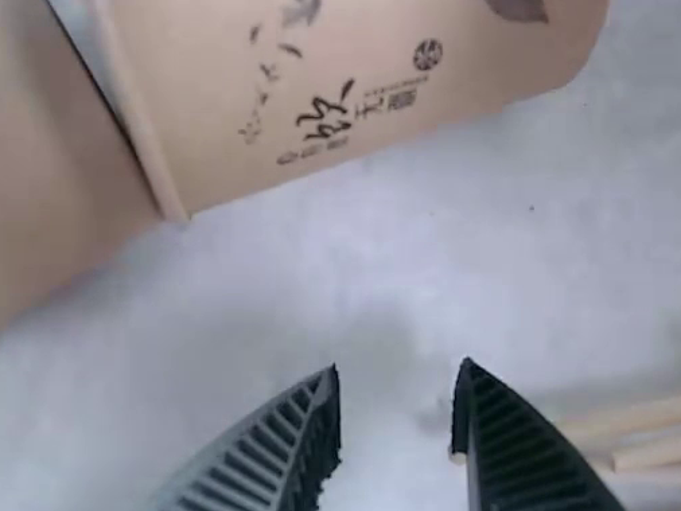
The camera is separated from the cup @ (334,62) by 9cm.
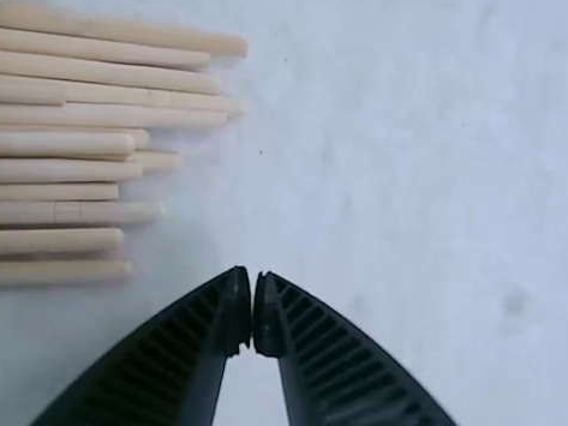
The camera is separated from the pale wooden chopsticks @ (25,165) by 13cm.
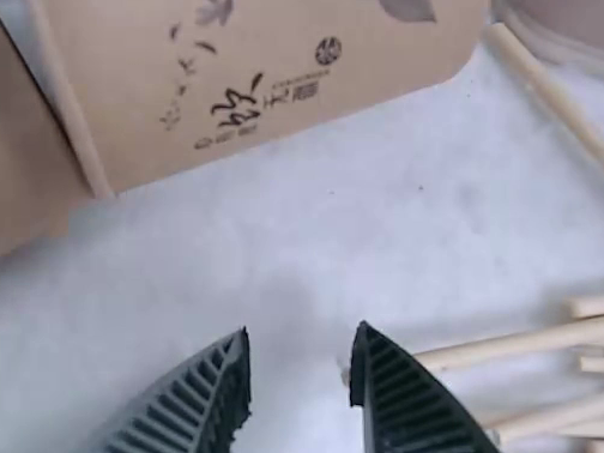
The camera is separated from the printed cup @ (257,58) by 9cm.
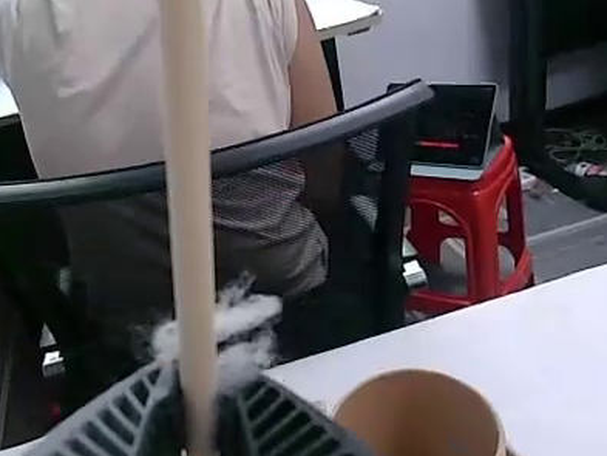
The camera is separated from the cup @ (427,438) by 37cm.
